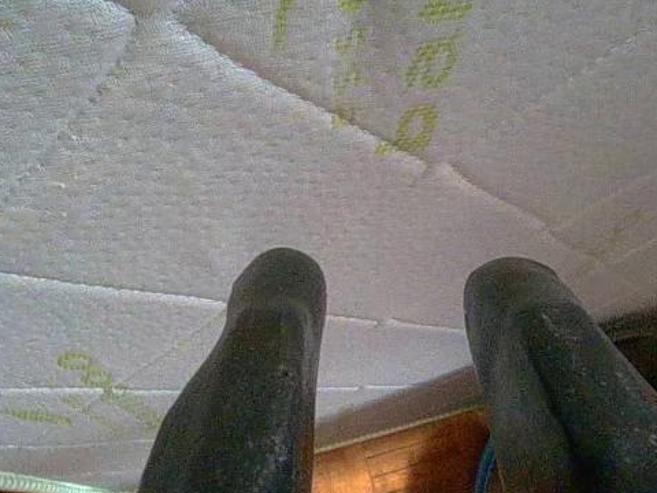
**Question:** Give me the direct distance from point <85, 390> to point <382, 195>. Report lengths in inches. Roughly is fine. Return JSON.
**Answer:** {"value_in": 7}

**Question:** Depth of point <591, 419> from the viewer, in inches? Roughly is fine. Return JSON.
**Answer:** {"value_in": 2}

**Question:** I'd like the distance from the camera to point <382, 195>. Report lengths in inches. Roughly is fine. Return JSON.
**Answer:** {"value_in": 7}

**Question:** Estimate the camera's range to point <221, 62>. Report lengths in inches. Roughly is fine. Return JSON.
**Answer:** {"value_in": 5}

